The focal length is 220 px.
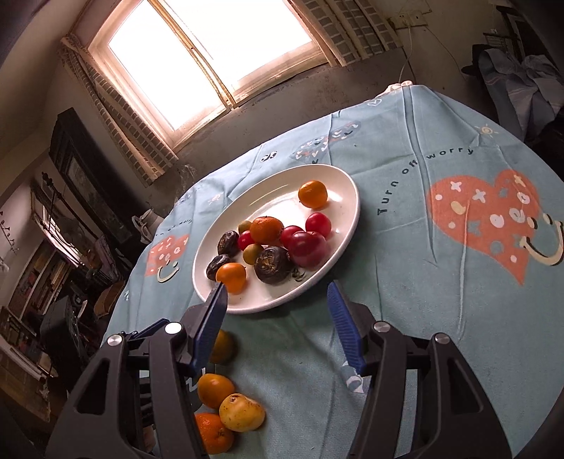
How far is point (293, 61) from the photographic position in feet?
2.587

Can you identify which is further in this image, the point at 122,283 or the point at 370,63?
the point at 122,283

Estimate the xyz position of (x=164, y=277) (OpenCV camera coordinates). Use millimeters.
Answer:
(-238, 97, 399)

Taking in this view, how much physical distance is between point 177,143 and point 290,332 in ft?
4.341

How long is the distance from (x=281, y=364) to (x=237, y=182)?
43.2 cm

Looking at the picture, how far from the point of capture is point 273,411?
0.138 meters

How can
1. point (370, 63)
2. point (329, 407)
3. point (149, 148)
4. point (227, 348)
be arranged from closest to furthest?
1. point (329, 407)
2. point (227, 348)
3. point (370, 63)
4. point (149, 148)

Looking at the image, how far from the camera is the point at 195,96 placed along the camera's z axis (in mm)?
996

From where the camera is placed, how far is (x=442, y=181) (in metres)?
0.190

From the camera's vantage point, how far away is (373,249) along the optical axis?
0.199 metres

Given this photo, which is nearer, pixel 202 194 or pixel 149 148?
pixel 202 194

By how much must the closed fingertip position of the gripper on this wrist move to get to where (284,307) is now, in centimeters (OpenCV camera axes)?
(0.4, 4.2, 8.5)

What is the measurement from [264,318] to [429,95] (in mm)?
529

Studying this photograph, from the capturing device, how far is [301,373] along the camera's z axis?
15.4 centimetres

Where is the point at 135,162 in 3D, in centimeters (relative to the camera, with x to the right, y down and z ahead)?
(-82.7, -39.0, 100.4)

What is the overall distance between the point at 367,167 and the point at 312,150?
0.152 metres

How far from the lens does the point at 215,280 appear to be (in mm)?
283

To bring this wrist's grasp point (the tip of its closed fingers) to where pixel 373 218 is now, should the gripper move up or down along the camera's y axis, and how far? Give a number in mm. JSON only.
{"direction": "up", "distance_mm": 50}

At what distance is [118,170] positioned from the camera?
1316 mm

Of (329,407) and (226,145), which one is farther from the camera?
(226,145)

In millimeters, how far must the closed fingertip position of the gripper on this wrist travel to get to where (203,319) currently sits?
56

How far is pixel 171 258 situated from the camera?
17.09 inches

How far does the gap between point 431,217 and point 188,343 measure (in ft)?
0.726

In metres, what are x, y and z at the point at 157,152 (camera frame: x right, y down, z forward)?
(-0.720, -0.463, 1.076)

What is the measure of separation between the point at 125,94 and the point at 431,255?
5.015ft

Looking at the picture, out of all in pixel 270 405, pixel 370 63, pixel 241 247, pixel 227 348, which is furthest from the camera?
pixel 370 63

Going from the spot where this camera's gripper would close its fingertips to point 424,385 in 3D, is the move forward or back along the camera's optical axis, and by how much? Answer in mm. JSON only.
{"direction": "back", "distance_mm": 78}
